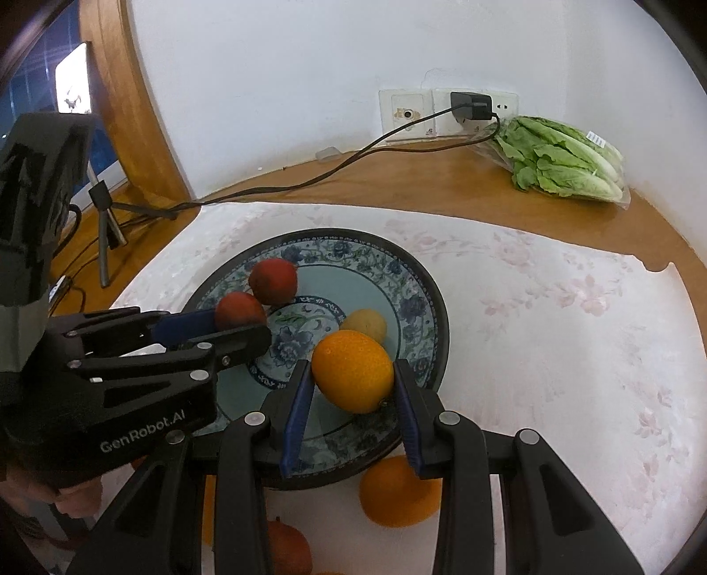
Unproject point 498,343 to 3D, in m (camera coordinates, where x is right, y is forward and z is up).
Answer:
(0.083, 0.141, -0.026)

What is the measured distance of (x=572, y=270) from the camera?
0.161m

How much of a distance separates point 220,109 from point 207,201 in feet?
0.478

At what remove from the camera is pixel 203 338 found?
0.114 m

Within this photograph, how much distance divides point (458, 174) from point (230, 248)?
269mm

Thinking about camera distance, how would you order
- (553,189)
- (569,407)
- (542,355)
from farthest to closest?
(553,189), (542,355), (569,407)

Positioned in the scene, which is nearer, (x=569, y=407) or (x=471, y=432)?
(x=471, y=432)

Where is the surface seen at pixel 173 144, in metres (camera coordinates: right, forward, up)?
(-0.280, 0.305, 0.236)

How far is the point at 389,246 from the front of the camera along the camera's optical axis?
0.589 ft

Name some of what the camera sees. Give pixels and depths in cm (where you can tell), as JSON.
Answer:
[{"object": "small yellow-green fruit", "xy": [365, 325]}, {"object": "reddish fruit", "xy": [287, 549]}, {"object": "black charger", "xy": [473, 106], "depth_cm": 28.7}]

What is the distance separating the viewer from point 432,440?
2.76 inches

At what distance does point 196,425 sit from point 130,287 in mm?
271

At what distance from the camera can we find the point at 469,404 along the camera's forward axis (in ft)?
0.399

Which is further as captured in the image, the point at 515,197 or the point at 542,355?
the point at 515,197

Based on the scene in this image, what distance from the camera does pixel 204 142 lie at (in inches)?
12.73

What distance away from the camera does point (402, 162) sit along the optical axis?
328 millimetres

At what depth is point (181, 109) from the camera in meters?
0.271

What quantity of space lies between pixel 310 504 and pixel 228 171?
1.442 feet
